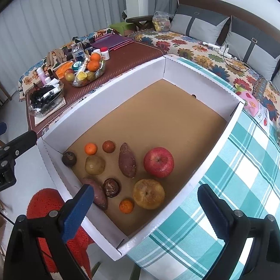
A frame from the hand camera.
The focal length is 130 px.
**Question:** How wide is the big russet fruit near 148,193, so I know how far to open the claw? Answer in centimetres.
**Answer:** around 6.3 centimetres

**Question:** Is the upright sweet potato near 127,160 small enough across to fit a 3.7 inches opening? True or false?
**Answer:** true

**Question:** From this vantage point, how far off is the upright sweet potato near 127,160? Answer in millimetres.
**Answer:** around 279 millimetres

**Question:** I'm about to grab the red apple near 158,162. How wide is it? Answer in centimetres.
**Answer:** around 6.4 centimetres

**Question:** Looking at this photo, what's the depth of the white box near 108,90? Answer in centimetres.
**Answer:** around 31.4 centimetres

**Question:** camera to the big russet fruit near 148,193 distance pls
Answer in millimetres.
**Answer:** around 237 millimetres

